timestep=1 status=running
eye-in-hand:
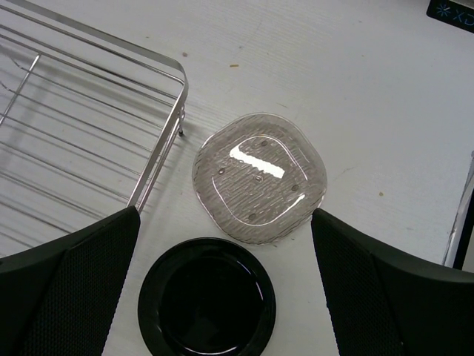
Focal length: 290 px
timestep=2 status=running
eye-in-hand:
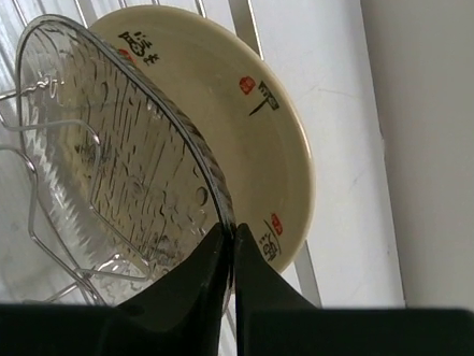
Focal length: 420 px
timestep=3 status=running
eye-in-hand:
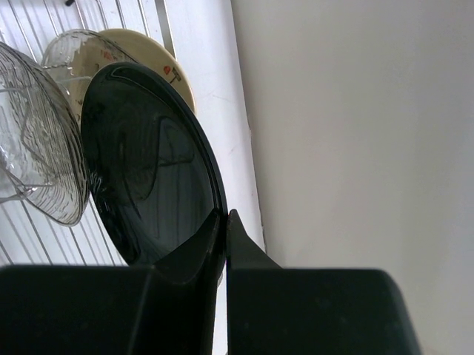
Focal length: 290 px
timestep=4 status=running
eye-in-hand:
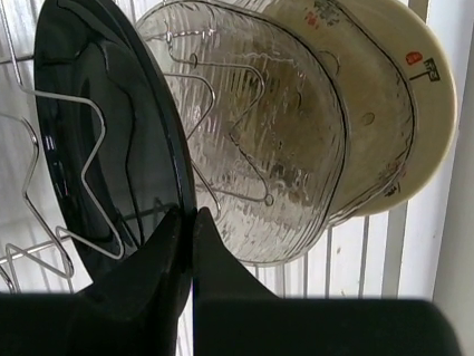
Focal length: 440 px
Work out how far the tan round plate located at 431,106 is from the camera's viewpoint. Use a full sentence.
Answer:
The distance between the lens and the tan round plate located at 431,106 is 9.7 inches.
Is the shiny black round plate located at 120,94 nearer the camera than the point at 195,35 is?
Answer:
yes
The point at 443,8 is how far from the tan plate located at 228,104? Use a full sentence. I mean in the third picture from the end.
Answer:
The segment joining the tan plate located at 228,104 and the point at 443,8 has a length of 12.6 inches.
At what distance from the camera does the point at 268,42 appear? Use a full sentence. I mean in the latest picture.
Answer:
The camera is separated from the point at 268,42 by 8.2 inches.
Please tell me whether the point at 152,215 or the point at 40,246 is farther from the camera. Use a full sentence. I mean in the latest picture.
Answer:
When the point at 152,215 and the point at 40,246 are compared by camera distance, the farther is the point at 40,246.
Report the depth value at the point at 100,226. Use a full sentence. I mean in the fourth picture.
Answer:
From the lens, the point at 100,226 is about 8.1 inches away.
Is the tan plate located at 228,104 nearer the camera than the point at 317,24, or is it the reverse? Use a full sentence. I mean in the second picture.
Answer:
Comparing the tan plate located at 228,104 and the point at 317,24, the smaller distance from the camera belongs to the tan plate located at 228,104.
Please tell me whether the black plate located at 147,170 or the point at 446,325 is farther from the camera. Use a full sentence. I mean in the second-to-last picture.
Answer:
Comparing how far the black plate located at 147,170 and the point at 446,325 are from the camera, the farther is the point at 446,325.
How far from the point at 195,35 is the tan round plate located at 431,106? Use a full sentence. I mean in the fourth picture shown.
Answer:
A string stretched from the tan round plate located at 431,106 to the point at 195,35 would measure 5.4 inches.
